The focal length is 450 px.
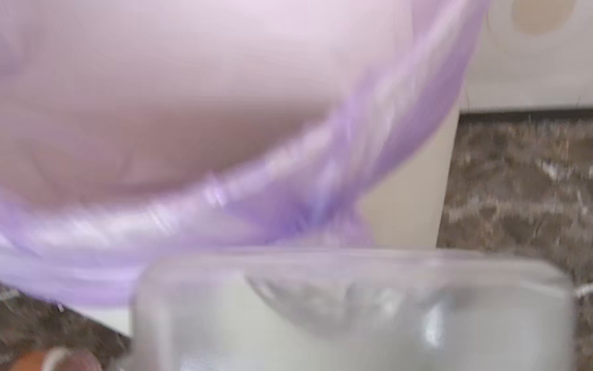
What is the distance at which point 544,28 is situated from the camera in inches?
17.54

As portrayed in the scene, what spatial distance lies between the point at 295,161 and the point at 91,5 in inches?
9.87

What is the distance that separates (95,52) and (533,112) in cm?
43.0

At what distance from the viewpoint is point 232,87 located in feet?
1.279

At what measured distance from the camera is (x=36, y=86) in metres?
0.283

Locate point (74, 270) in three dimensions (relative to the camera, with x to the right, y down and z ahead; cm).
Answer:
(-6.2, 2.3, 13.1)

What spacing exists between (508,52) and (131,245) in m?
0.466

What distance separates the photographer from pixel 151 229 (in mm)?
115

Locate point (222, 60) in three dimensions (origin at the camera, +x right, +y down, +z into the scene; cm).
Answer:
(-5.4, -8.7, 37.4)

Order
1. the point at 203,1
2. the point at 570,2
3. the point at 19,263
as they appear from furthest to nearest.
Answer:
the point at 570,2 > the point at 203,1 > the point at 19,263

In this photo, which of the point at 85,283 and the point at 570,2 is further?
the point at 570,2

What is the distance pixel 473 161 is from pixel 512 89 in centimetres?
10.5

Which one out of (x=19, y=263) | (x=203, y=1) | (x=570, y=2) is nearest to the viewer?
(x=19, y=263)

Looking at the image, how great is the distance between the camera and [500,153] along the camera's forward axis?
0.459 m

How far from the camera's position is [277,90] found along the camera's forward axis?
0.396 metres

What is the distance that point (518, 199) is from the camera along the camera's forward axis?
42.3 cm

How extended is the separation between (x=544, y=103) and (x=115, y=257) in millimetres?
517

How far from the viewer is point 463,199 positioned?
43.8 centimetres

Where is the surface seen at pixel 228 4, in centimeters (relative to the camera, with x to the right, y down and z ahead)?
(-4.5, -11.7, 34.9)

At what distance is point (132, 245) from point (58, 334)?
41.7cm

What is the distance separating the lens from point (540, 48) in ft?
1.514
